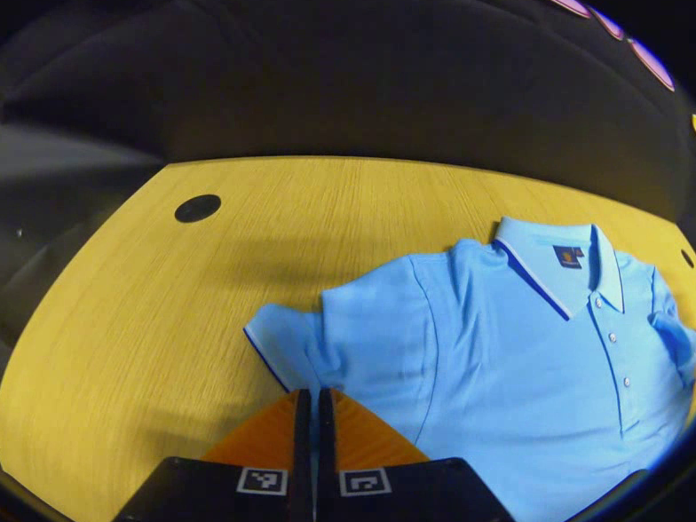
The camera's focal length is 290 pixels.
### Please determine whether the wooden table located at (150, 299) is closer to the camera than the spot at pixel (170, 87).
Yes

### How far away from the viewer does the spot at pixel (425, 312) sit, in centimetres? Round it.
The depth is 17 cm.

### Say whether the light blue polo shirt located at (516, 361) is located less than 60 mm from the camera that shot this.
No

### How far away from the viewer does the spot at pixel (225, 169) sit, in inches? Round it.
12 in or so.

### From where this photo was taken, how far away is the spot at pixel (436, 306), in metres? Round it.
Depth: 0.18 m.

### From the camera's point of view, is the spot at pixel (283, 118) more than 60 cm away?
No

